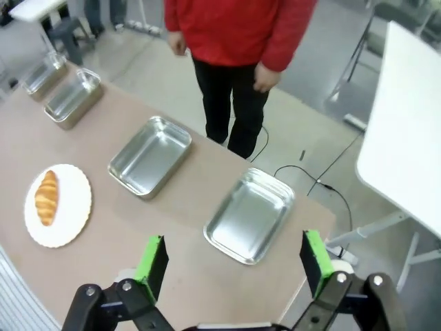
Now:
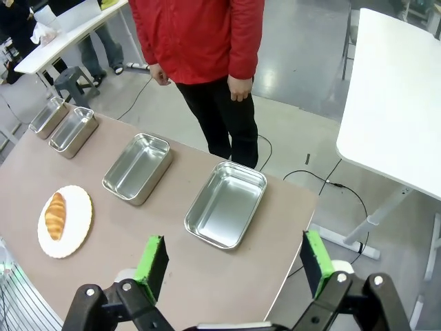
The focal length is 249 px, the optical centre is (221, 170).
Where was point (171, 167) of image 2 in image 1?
[187, 160]
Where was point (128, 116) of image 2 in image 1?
[122, 79]
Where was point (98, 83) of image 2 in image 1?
[95, 36]
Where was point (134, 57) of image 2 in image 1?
[138, 15]
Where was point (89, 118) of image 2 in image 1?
[95, 86]
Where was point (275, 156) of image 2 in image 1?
[271, 147]
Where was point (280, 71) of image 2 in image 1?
hidden
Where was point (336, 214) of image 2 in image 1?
hidden
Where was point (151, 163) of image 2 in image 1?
[164, 152]
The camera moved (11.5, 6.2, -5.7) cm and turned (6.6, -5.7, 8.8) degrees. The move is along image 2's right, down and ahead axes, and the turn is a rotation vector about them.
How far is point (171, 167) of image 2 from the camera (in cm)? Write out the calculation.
Match in image 1: (187, 160)
Lens distortion: small
With the camera's turn undone = (187, 160) rotated by (-6.6, 5.7, -8.8) degrees = (213, 192)
Shift in x = 213 - 171 = 42 px
Pixels from centre = 213 - 221 = -8 px
Depth = (focal length × move right - pixels from centre × move ahead) / shift = (249 × 11.5 - (-8) × (-5.7)) / 42 = (2863.5 - 45.6) / 42 = 2817.9 / 42 = 67.1 cm
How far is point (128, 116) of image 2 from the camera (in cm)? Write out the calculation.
Match in image 1: (122, 79)
Lens distortion: too large to triangulate
Estimated depth ≈ 216.7 cm
